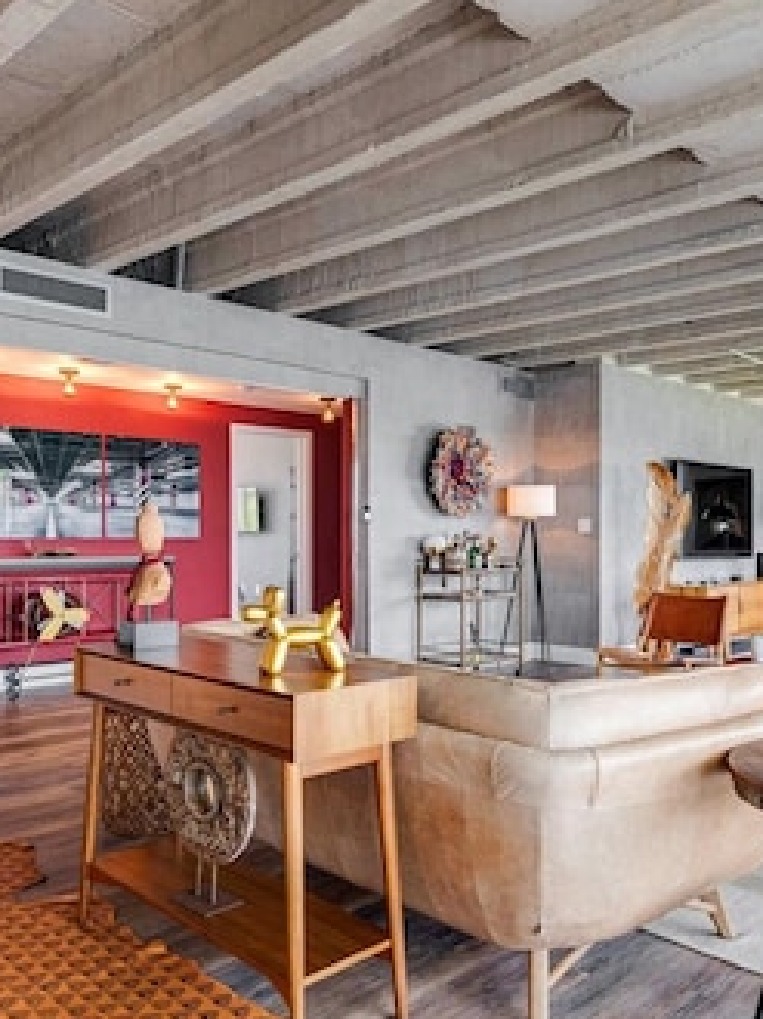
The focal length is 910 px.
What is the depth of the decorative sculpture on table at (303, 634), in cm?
220.5
